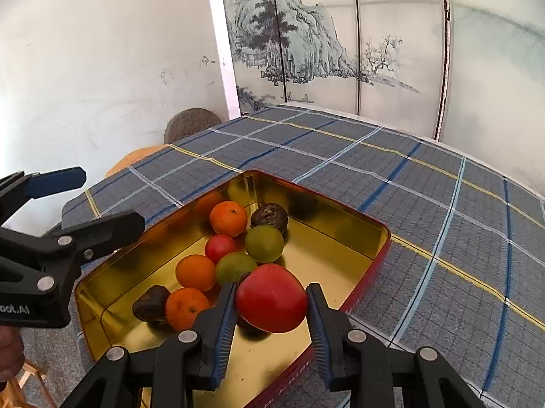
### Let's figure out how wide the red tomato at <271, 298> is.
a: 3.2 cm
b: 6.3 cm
a

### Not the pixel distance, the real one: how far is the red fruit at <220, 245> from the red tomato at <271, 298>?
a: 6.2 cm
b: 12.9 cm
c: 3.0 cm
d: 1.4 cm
b

